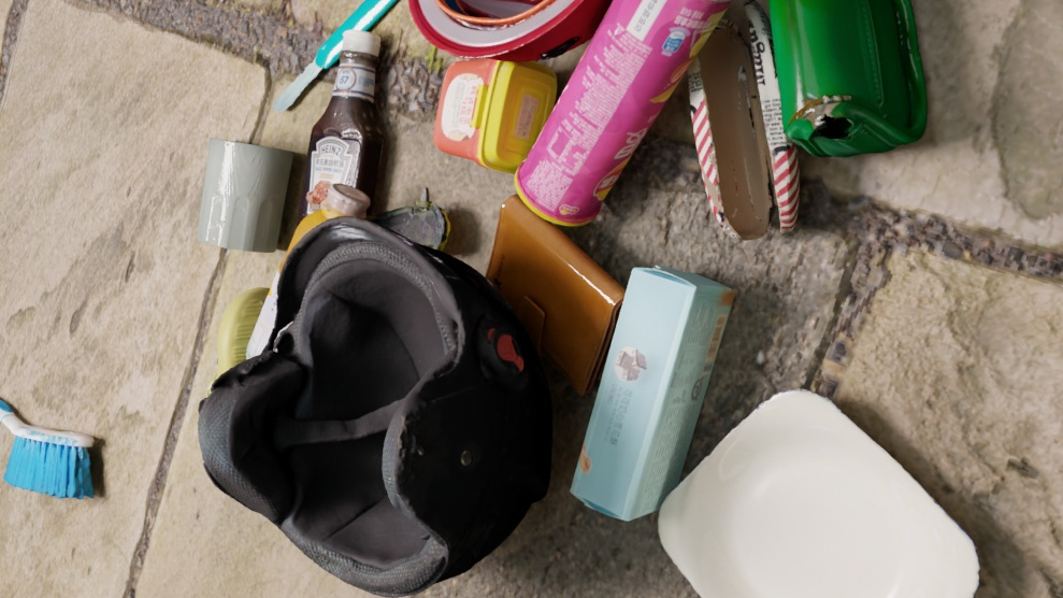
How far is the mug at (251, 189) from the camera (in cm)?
99.3
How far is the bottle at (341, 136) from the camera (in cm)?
92.4
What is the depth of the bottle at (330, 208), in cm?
87.3
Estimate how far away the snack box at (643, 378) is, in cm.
70.4
